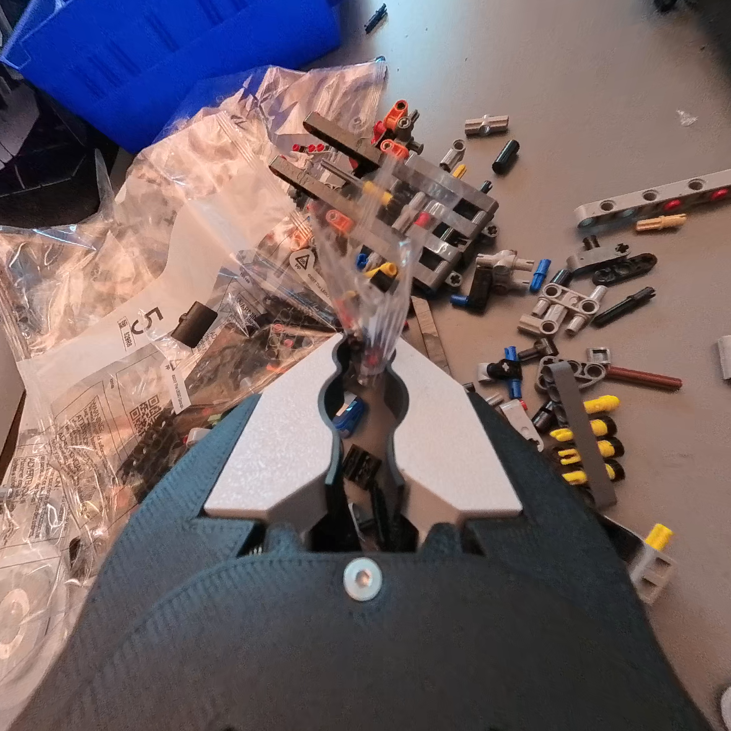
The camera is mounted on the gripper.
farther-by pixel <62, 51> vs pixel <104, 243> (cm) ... 4.3
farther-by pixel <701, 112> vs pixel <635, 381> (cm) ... 2.4
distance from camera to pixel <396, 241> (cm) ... 15.8
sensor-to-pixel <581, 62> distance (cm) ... 17.9
